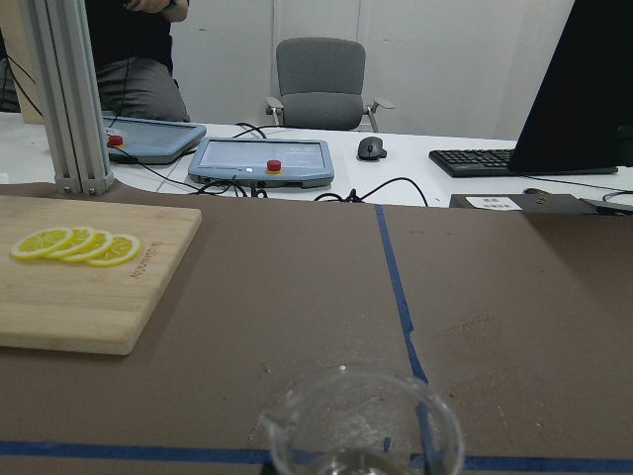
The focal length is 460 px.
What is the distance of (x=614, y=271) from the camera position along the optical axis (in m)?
0.54

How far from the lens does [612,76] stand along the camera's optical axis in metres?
0.65

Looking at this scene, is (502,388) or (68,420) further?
(502,388)

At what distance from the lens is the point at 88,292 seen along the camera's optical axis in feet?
1.36

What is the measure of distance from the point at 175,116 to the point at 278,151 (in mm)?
472

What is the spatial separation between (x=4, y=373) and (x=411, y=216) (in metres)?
0.48

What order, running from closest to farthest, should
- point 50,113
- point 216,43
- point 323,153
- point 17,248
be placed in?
point 17,248
point 50,113
point 323,153
point 216,43

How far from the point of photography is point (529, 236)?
0.60 meters

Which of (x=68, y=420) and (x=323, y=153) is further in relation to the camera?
(x=323, y=153)

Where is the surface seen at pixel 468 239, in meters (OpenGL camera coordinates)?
(0.191, -0.005, -0.581)

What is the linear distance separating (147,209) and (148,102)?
89.7 cm

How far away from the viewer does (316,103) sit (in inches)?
85.77

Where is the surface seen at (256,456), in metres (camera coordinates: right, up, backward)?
(-0.041, -0.147, -0.304)

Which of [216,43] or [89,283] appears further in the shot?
[216,43]

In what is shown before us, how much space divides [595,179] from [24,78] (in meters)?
1.42

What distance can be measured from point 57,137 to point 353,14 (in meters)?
2.02

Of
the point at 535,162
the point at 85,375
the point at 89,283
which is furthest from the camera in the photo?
the point at 535,162

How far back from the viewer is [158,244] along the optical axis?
49.2cm

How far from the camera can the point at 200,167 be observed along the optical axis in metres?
0.93

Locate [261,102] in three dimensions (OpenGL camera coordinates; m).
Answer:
(-0.300, 0.714, -2.446)

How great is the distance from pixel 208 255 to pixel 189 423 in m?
0.22

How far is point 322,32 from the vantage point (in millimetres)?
2292

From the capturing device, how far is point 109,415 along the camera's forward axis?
325 mm
